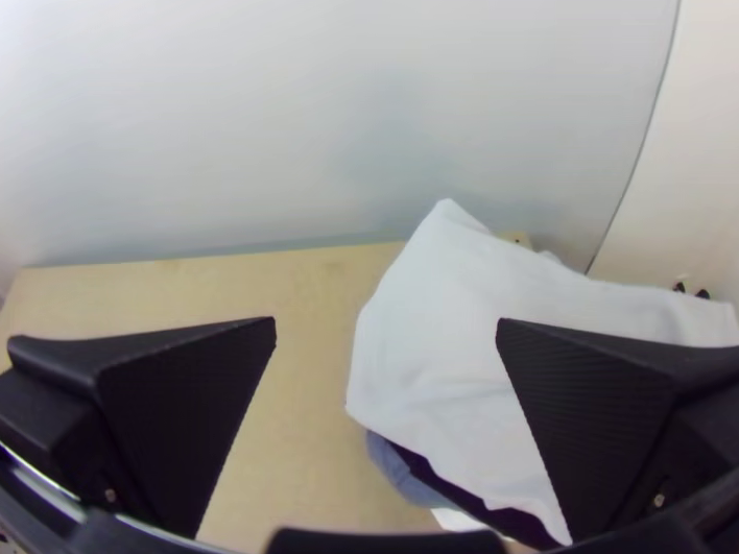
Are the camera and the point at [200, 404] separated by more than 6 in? No
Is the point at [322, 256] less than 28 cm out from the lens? No
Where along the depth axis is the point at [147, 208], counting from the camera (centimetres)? 55.1 cm
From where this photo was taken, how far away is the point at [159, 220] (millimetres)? 575 mm
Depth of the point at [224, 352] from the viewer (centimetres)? 8.0 cm
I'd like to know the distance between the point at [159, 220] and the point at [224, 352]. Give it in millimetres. 620 mm
